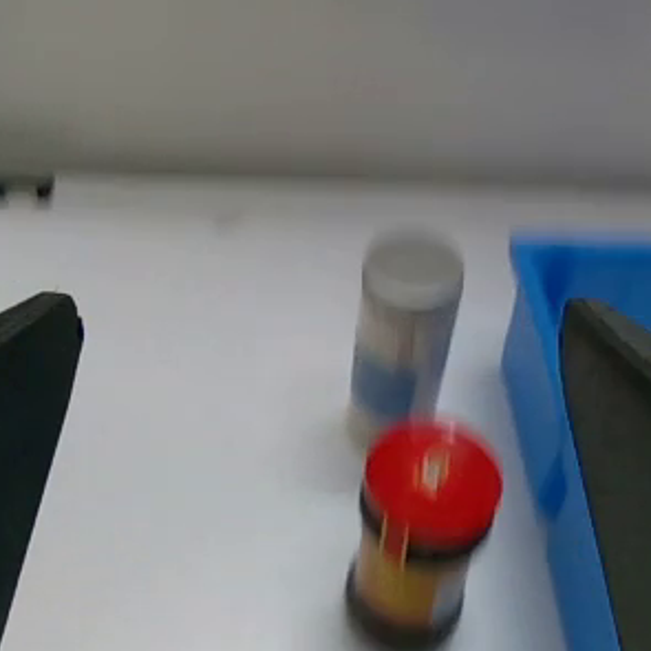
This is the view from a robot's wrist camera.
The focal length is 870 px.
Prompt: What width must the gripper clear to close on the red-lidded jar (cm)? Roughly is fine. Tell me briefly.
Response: From the image, the width of the red-lidded jar is estimated at 5 centimeters.

